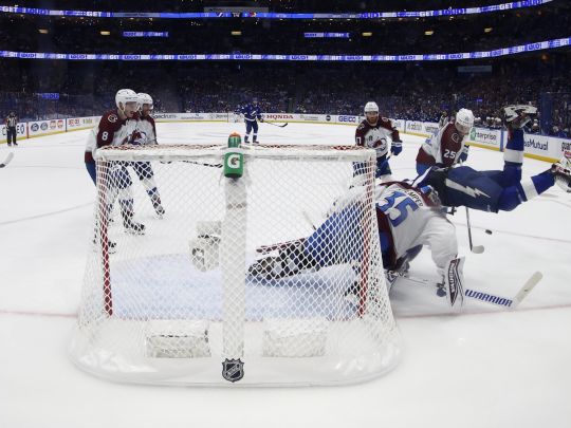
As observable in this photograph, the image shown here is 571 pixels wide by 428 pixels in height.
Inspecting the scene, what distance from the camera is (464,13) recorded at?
1255 inches

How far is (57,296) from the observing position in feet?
12.5

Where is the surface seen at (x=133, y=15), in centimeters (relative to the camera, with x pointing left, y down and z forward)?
(962, -1261, 3605)

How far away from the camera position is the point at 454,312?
358 cm

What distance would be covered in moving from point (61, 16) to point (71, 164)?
26382 millimetres

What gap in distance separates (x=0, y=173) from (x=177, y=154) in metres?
8.70

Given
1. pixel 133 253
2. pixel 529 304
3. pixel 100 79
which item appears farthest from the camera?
pixel 100 79

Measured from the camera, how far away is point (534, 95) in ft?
84.1

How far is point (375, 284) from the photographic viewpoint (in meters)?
3.16

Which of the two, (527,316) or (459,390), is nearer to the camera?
(459,390)

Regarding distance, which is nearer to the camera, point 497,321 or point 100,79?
point 497,321

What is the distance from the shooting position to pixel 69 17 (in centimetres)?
3504

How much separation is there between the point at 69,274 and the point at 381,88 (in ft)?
111

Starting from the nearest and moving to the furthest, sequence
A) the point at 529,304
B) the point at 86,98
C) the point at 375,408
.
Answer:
1. the point at 375,408
2. the point at 529,304
3. the point at 86,98

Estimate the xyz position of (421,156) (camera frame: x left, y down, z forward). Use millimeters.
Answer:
(-1343, -565, 5652)

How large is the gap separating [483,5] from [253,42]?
580 inches

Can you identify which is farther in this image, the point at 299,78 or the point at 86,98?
the point at 299,78

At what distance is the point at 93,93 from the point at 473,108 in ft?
78.9

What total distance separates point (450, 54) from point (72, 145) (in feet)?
77.1

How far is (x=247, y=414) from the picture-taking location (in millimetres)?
2362

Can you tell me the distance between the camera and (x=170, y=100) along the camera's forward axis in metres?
35.9

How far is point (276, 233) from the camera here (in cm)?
558

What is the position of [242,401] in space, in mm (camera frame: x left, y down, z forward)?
(185, 809, 2463)
